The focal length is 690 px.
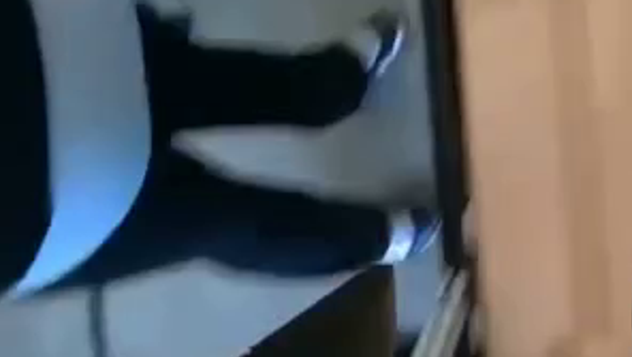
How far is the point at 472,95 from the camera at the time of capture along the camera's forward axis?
486 mm

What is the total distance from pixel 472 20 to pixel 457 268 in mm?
180

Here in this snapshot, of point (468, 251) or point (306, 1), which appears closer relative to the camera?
point (468, 251)

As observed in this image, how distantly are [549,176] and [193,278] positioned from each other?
63.68 inches

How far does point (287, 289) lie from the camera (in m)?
1.762

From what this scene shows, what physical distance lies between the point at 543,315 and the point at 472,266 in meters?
0.063

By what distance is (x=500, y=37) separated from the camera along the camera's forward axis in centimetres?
47.0

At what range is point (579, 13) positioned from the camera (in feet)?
1.418

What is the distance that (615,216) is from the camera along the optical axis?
424 millimetres

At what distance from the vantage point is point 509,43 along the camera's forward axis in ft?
1.531

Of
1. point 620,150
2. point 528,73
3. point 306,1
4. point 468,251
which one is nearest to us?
point 620,150

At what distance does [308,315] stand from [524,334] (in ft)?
1.381

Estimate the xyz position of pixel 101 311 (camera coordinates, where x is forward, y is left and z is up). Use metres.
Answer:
(2.230, 0.620, -0.395)

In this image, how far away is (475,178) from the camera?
490mm

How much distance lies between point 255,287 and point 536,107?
144.4cm

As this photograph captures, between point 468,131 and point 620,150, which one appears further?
point 468,131

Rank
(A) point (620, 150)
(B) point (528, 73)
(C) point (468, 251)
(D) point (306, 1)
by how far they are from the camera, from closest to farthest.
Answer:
(A) point (620, 150) < (B) point (528, 73) < (C) point (468, 251) < (D) point (306, 1)

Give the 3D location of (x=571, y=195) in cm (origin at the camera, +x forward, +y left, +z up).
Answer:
(44.3, -17.0, -1.1)

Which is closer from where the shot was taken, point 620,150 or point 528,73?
point 620,150

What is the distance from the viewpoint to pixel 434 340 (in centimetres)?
47.4

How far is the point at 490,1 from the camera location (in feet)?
1.557

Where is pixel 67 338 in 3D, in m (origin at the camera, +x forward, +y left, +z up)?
(2.295, 0.736, -0.488)

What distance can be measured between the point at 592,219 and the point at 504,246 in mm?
68
